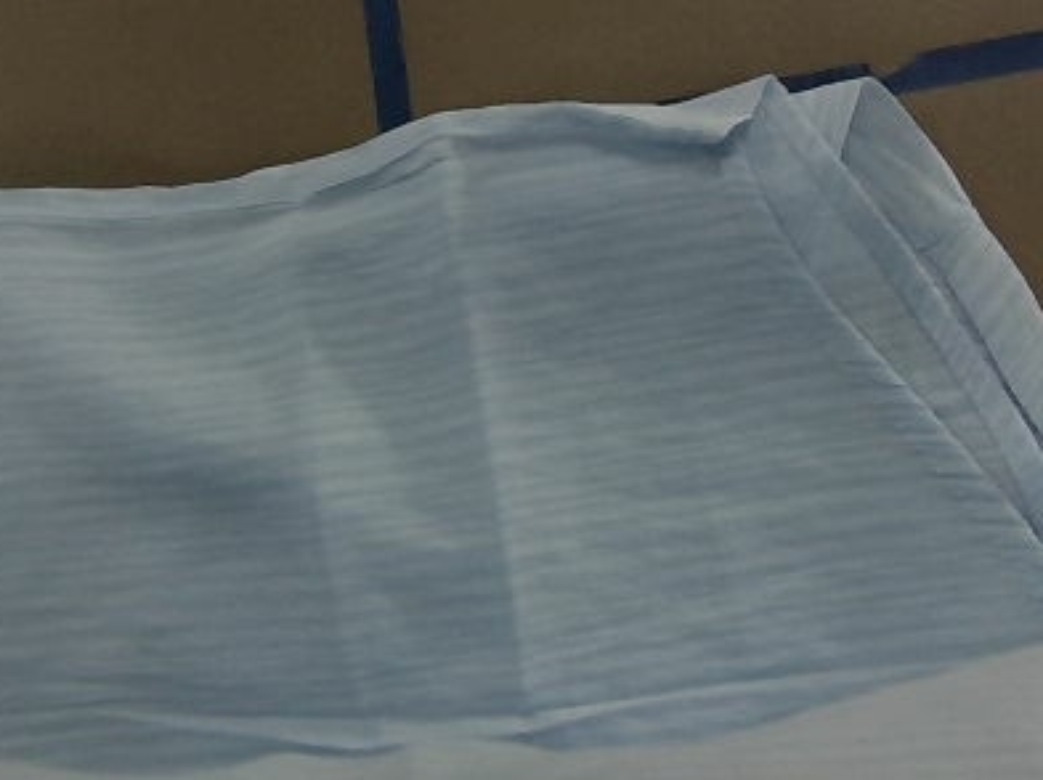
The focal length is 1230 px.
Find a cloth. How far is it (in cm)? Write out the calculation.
Pixel: (548, 423)
Edges: (564, 747), (641, 107)
Apparent span = √((641 - 564)² + (747 - 107)²) = 645 px
True span ≈ 15.9 cm
Depth = focal length · true span / apparent span = 1230 · 15.9 / 645 = 30.3 cm
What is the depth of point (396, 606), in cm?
30.9
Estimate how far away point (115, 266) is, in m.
0.336
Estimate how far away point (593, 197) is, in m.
0.319
